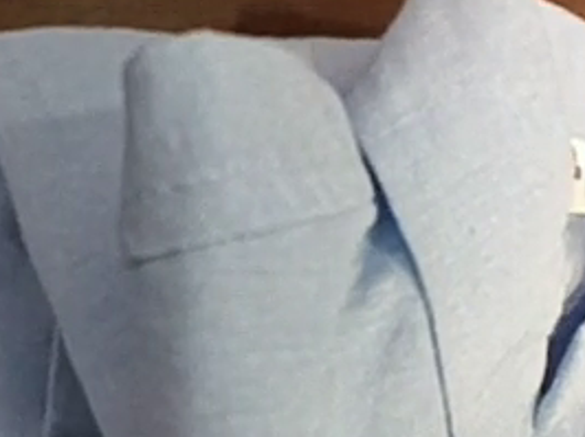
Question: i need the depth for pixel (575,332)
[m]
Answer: Depth: 0.211 m.

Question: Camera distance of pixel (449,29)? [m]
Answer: Approximately 0.118 m.

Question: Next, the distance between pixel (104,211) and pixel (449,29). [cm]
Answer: Somewhere around 6.6 cm.

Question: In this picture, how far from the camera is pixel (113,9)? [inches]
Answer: That's 6.3 in.

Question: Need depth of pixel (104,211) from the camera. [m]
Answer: 0.126 m or so.

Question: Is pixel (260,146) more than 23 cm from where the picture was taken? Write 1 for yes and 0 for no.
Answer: 0

